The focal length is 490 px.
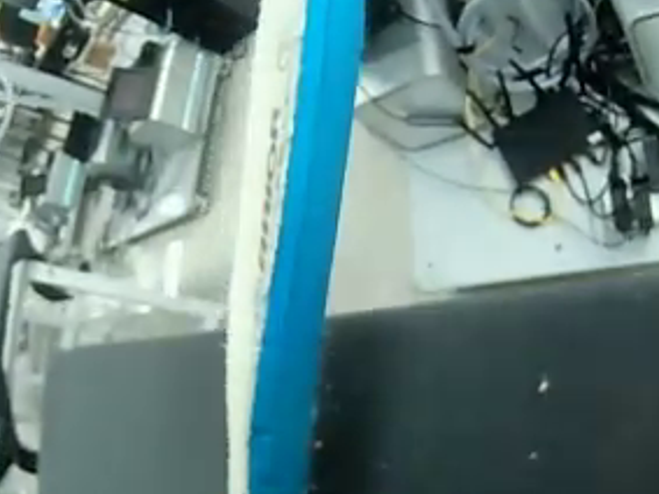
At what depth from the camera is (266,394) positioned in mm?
73

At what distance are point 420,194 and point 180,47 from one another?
135.7 centimetres

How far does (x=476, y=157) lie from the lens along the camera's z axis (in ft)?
3.261

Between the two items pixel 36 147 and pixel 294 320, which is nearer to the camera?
pixel 294 320

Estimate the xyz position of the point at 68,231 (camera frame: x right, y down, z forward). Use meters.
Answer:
(-1.659, -0.142, 2.858)

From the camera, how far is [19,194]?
3.189m

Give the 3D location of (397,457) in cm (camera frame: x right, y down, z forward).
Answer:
(3.3, 9.7, 21.5)

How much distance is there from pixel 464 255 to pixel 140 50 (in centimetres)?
163.3

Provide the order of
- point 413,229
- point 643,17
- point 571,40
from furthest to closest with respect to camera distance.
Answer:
point 413,229 → point 571,40 → point 643,17

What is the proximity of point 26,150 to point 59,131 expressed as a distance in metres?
0.345

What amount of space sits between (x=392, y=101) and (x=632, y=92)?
0.468m

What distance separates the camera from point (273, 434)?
7.5cm

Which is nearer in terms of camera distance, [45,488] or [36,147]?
[45,488]

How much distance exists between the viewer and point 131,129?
1810 millimetres

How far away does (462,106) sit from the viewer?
2.985 feet

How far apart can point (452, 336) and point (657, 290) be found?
95mm

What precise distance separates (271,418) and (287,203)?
3.3 cm

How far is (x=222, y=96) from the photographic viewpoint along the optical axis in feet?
6.586

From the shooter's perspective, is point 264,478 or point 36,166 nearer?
point 264,478

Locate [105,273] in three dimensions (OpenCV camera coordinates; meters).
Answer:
(-1.160, 0.116, 2.386)

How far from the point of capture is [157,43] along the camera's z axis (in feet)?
6.185

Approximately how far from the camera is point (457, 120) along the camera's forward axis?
3.103 ft

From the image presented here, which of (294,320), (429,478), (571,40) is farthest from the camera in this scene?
(571,40)
